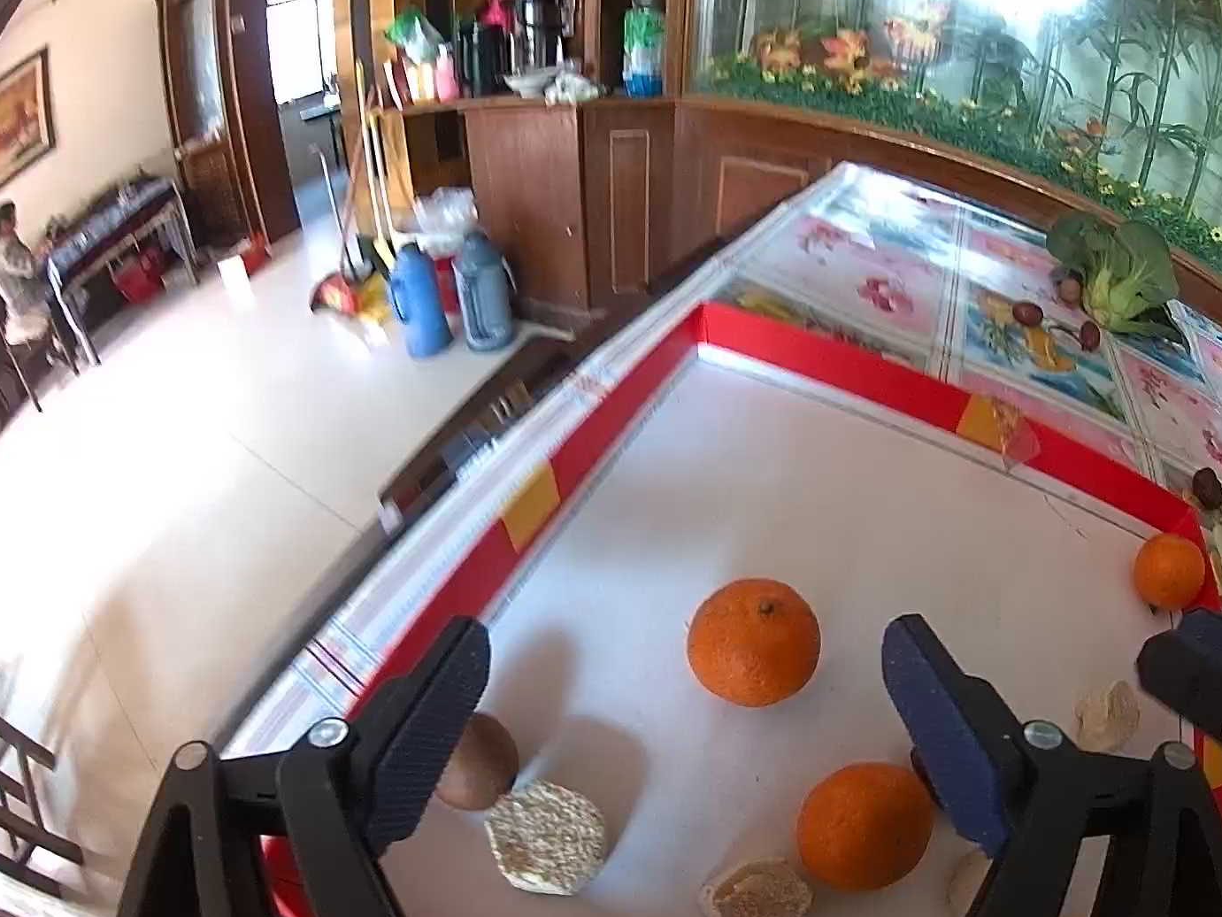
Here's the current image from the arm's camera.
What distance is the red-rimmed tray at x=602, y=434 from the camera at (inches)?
about 7.4 inches
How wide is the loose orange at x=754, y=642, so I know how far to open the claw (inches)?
about 1.3 inches
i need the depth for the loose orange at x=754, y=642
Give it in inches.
about 4.8 inches
